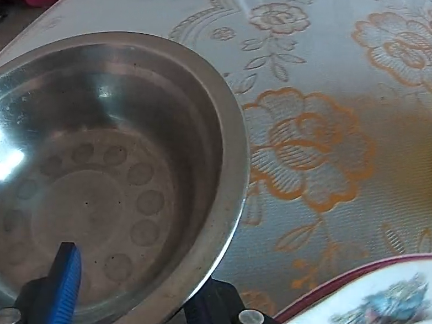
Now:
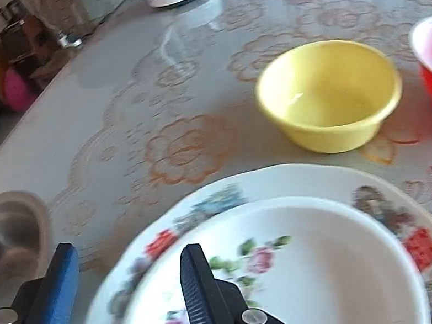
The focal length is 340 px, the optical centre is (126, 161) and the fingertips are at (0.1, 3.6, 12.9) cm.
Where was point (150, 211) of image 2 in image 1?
[246, 234]
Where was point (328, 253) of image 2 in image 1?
out of view
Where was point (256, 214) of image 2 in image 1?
out of view
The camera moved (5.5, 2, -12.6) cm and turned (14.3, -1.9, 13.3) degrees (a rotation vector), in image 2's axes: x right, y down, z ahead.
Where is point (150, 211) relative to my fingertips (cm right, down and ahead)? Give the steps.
In image 1: (246, 234)
Lens distortion: small
With the camera's turn undone = (246, 234) rotated by (-14.3, 1.9, -13.3) degrees = (294, 295)
Shift in x = 294 - 150 = 144 px
Pixels from centre = 294 - 126 = 168 px
Depth = (focal length · move right - pixels from centre · move ahead) / shift = (340 · 5.5 - 168 · (-12.6)) / 144 = (1870 - (-2116.8)) / 144 = 3986.8 / 144 = 27.7 cm
Right of the camera = (x - centre x) · depth / focal length = (150 - 126) · 27.7 / 340 = 2.0 cm
Down from the camera = (y - centre y) · depth / focal length = (211 - 161) · 27.7 / 340 = 4.1 cm
From the fingertips = (right, down, depth) - fingertips = (2.0, 4.1, 27.7) - (0.1, 3.6, 12.9) = (1.9, 0.5, 14.8) cm
If I closed now, would that point be between the fingertips? no
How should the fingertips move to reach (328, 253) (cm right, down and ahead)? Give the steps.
In image 1: out of view, so can't triangulate
Depth ≈ 14.9 cm
Right of the camera ≈ 10.5 cm
Down from the camera ≈ 4.8 cm
From the fingertips = (right, down, depth) - fingertips = (10.5, 4.8, 14.9) - (0.1, 3.6, 12.9) = (10.4, 1.2, 2.0) cm
If I closed now, would that point be between the fingertips? no
